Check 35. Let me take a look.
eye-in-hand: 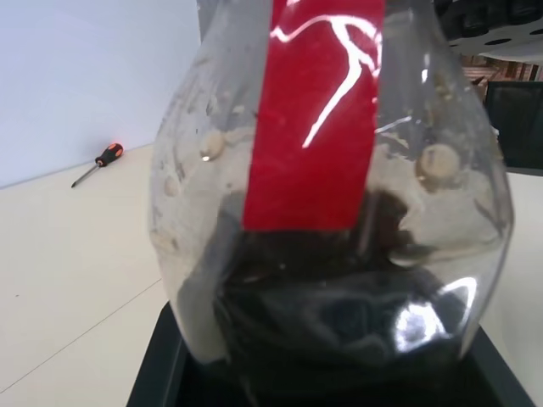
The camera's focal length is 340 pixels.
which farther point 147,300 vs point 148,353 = Point 147,300.
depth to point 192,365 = 6.5 cm.
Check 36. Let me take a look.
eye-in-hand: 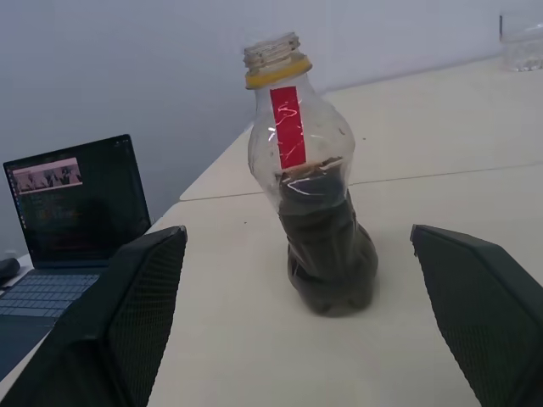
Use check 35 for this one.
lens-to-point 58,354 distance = 22.9 cm.
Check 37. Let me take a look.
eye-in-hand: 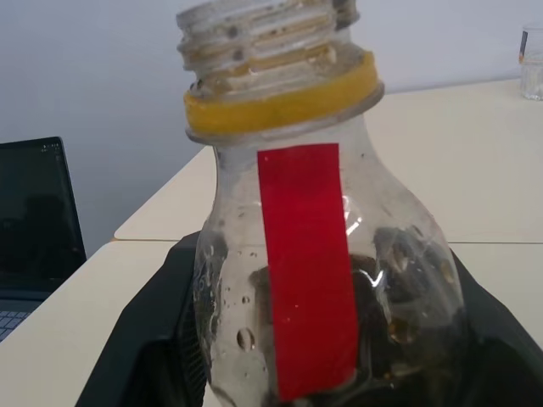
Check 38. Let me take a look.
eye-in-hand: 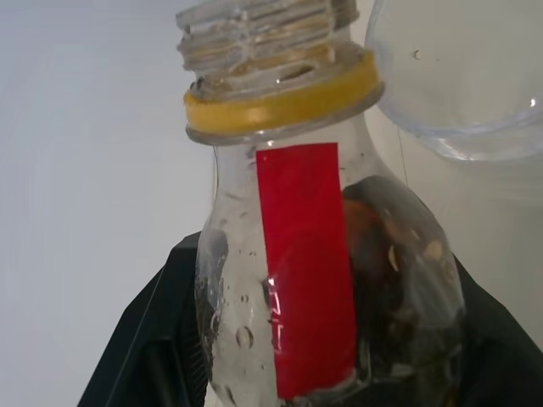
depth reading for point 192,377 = 6.6 cm.
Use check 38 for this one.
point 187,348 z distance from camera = 6.3 cm.
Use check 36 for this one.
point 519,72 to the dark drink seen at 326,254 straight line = 46.1 cm.
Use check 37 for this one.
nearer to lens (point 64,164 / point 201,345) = Point 201,345.
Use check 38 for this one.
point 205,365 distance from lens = 6.8 cm.
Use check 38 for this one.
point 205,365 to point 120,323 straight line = 1.9 cm.
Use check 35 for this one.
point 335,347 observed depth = 6.5 cm.
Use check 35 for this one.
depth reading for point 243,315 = 6.7 cm.
